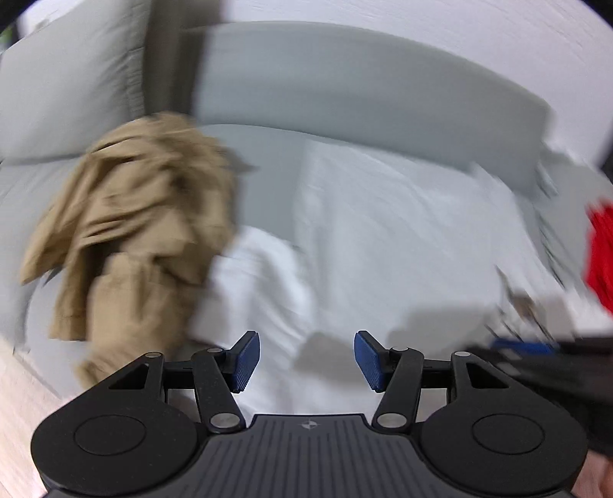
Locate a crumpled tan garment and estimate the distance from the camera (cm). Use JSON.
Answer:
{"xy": [134, 230], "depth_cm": 24.3}

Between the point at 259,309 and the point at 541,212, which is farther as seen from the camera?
the point at 541,212

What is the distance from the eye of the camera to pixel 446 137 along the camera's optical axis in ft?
1.677

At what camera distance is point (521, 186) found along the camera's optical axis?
1.675 feet

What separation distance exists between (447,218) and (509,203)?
19.2cm

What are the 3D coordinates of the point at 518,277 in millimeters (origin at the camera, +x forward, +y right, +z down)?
(325, 294, 10)

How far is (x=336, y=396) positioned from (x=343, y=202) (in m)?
0.273

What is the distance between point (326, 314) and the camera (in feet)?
0.856

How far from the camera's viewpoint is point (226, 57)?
50.9 centimetres

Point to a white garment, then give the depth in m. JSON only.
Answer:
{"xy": [383, 230], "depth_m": 0.363}

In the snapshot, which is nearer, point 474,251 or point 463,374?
point 463,374

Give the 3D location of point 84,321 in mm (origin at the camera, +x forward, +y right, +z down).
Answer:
(213, -227, 51)

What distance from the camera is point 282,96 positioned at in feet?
1.771

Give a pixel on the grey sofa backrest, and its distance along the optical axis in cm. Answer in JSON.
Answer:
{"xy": [345, 88], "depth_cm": 50.7}

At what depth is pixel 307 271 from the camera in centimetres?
29.6

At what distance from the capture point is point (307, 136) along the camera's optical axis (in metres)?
0.523

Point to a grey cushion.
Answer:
[69,76]

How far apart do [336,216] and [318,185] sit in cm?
7.5

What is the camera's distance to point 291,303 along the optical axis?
258 millimetres

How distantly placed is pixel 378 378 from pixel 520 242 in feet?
1.424

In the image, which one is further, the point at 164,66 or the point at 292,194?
the point at 164,66
